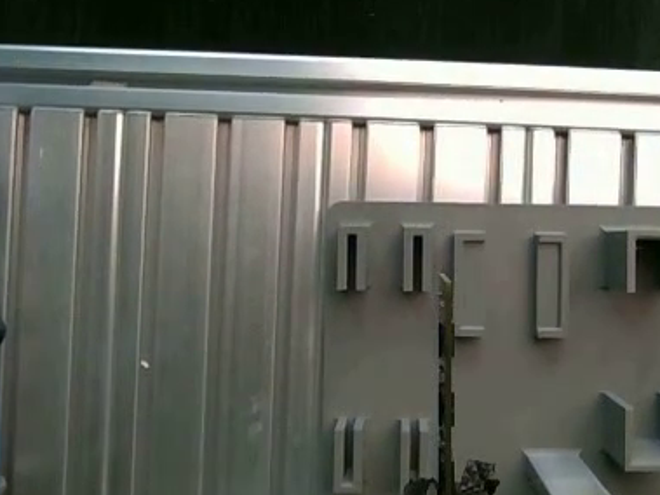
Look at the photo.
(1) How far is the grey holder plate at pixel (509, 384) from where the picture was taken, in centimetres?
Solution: 39.2 centimetres
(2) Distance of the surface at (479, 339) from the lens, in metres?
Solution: 0.392 metres
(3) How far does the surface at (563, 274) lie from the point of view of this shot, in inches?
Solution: 14.9 inches
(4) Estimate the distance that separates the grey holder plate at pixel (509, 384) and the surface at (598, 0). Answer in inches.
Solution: 39.8 inches
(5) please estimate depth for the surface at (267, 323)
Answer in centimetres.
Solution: 40.9 centimetres
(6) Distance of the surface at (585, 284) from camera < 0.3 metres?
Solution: Nope
